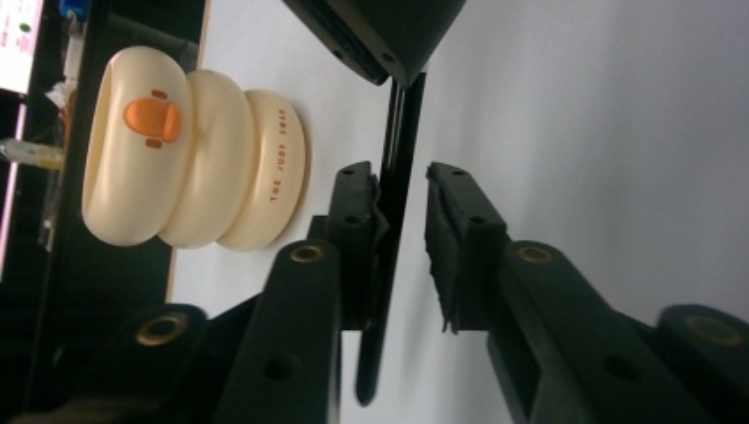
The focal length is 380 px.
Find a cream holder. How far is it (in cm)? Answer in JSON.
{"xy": [196, 163], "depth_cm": 18.2}
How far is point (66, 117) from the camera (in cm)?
108.3
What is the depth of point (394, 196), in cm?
10.0
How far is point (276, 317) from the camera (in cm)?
6.1
